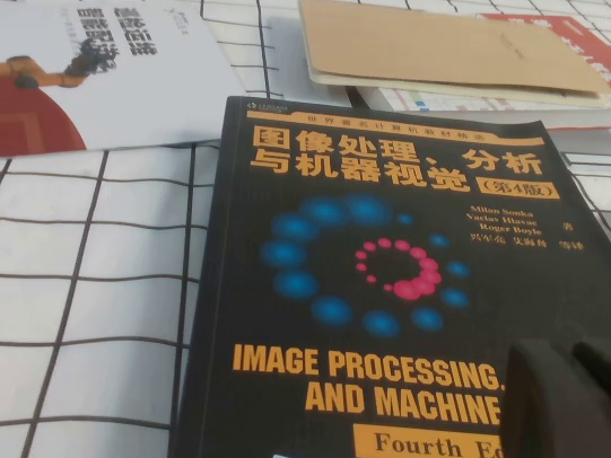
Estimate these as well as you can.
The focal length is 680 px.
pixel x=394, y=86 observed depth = 46 cm.
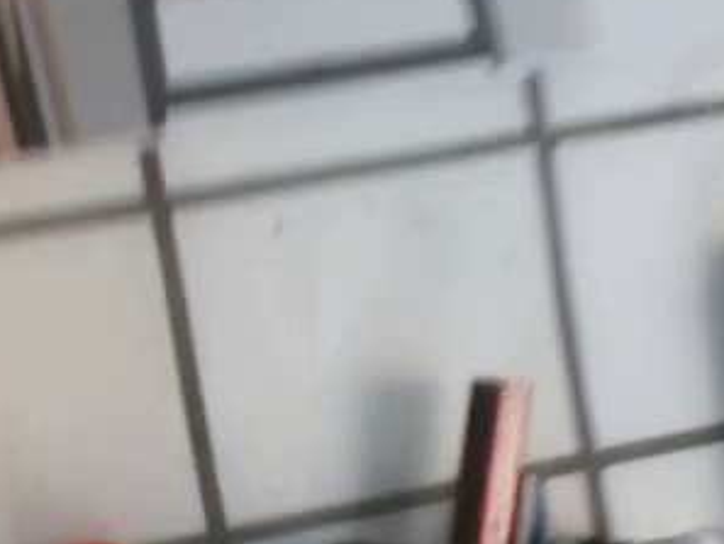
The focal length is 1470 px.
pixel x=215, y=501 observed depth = 16 cm.
